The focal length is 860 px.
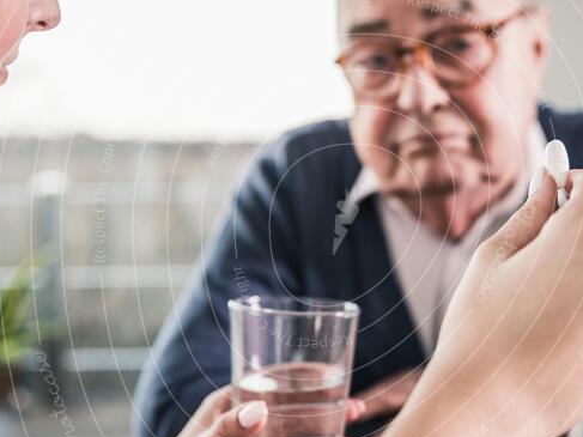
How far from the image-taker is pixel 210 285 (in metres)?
0.57

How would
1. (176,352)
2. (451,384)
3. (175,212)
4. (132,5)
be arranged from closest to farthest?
(451,384) < (176,352) < (132,5) < (175,212)

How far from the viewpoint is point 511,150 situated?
0.56 m

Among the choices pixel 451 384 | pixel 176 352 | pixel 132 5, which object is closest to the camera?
pixel 451 384

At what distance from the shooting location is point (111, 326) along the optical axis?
129 cm

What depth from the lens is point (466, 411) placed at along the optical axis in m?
0.32

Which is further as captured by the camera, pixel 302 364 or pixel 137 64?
pixel 137 64

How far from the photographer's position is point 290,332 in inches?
14.3

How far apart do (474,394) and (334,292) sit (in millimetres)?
281

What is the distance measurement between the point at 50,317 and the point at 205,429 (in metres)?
0.95

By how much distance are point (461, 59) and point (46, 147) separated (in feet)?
3.03

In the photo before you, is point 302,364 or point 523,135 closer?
point 302,364

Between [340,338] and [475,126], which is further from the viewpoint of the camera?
[475,126]

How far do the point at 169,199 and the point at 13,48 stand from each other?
82cm

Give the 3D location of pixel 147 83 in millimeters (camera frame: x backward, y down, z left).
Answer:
(-782, -121, 128)

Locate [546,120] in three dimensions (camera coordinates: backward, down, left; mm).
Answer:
(-593, -69, -178)

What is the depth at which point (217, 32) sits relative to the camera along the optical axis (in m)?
0.65

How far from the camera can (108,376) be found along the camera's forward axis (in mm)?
1396

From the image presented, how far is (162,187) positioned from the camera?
125 centimetres

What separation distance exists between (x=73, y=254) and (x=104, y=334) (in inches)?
6.5

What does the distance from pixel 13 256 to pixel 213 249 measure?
2.25 feet

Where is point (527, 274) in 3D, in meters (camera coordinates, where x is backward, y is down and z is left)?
(-0.32, 0.02, -0.09)

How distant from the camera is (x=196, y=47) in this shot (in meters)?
0.68
